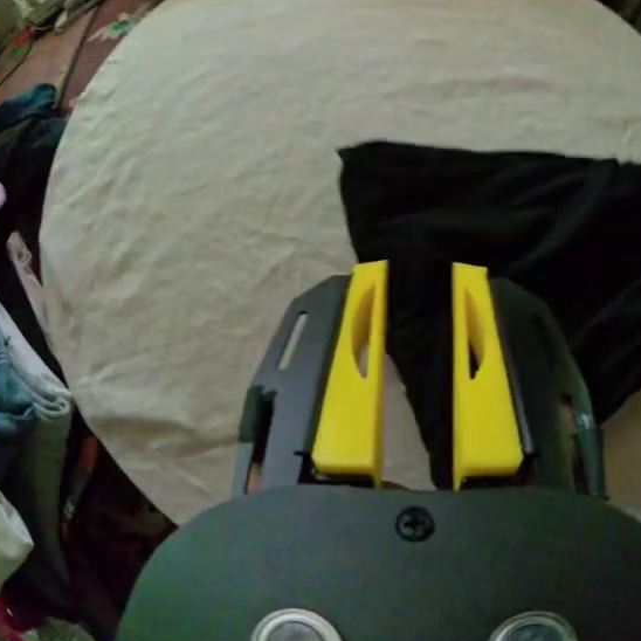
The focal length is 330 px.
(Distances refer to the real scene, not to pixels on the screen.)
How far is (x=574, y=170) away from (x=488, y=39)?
0.277m

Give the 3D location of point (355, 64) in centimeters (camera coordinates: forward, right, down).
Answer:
(35.0, 2.4, -33.0)

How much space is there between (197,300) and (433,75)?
39.4 cm

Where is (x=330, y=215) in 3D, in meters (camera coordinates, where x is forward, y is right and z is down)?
(0.320, 0.007, -0.103)

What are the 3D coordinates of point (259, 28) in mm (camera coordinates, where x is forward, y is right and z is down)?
(387, -131, -431)

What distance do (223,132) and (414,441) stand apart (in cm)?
39.3

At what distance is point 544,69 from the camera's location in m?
0.318

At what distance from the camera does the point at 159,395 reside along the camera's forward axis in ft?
1.049

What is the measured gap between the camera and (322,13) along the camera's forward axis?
0.378 meters

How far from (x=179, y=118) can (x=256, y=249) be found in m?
0.230

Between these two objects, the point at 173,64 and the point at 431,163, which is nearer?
the point at 431,163

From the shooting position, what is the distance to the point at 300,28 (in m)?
0.376

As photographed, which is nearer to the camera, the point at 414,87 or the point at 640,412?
the point at 640,412

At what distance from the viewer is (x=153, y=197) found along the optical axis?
14.00 inches

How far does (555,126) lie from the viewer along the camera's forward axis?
304 millimetres

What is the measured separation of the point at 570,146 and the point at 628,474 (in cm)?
41.8

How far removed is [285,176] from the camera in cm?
33.3

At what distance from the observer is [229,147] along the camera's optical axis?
0.350 m

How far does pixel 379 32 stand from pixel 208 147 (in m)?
0.297

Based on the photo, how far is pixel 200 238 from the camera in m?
0.337
